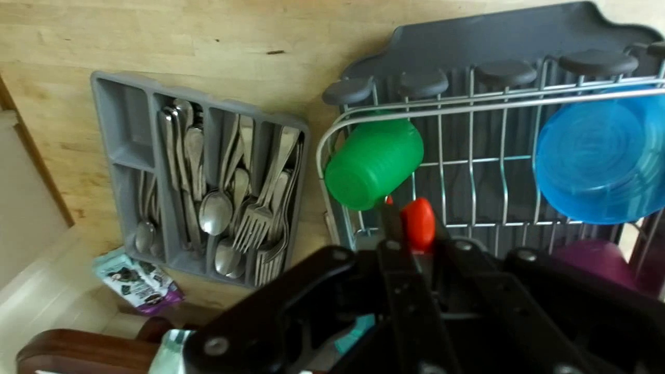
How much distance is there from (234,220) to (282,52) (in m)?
0.243

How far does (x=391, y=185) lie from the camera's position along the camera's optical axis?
1.150 ft

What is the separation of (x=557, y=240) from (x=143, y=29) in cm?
53.3

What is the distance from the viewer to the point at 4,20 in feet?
1.484

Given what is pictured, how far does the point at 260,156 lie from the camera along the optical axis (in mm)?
473

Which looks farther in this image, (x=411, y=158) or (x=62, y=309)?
(x=62, y=309)

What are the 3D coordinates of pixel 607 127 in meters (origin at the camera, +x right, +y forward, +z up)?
(0.252, 0.353, 0.056)

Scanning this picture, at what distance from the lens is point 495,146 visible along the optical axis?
40.0 centimetres

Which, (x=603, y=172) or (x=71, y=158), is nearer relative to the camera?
(x=603, y=172)

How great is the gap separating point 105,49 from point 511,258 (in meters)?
0.503

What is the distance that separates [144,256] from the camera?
600 millimetres

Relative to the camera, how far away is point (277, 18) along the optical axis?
40.0cm

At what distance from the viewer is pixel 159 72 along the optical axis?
0.458 meters

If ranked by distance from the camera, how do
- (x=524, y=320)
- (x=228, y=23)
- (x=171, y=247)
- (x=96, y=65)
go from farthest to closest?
(x=171, y=247) → (x=96, y=65) → (x=228, y=23) → (x=524, y=320)

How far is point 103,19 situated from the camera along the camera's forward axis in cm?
43.1

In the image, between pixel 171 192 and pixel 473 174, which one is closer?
pixel 473 174

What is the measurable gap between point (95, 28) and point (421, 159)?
0.399 m

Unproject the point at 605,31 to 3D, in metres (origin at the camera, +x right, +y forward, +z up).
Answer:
(0.238, 0.336, 0.138)

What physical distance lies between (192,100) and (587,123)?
1.318 feet

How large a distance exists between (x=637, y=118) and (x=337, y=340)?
1.195 feet

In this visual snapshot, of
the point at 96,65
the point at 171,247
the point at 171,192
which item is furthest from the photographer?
the point at 171,247

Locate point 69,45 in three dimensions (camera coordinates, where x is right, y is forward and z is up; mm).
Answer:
(-319, 457, 171)

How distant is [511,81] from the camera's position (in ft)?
0.874
